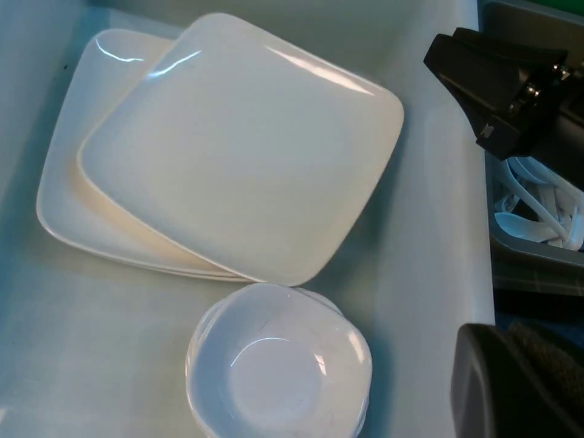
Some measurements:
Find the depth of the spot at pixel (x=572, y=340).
About 527 millimeters
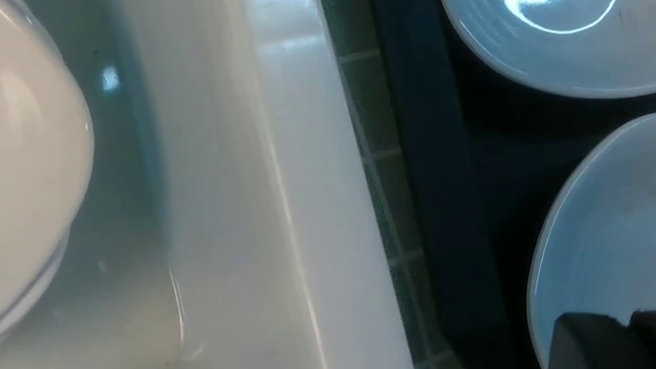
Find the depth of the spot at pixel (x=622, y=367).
About 102 millimeters
